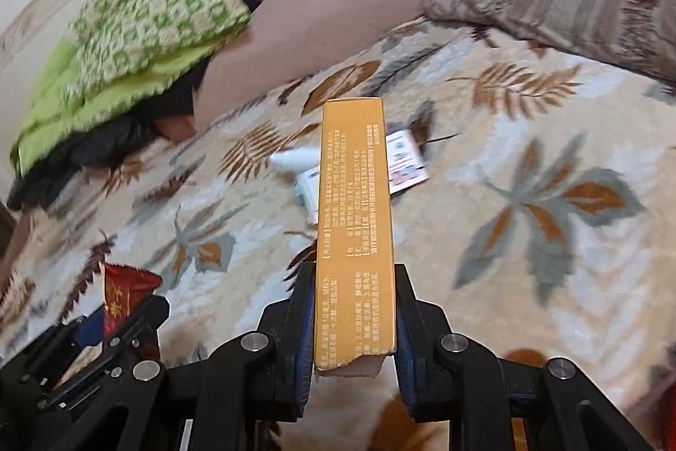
> Judging by the image, which way, down or up, should the green cloth located at x=166, y=7 go to reach the orange carton located at x=353, y=328?
Down.
> Is the orange carton located at x=353, y=328 narrow enough for the fingers, given they open to 5 cm?
Yes.
> one word, left or right: which side of the orange carton located at x=353, y=328 is the green cloth located at x=166, y=7 on in the picture?
Left.
> i need to know: does the orange carton located at x=353, y=328 go farther from the camera or closer to the camera when it's moved to the green cloth located at x=166, y=7?
Farther.
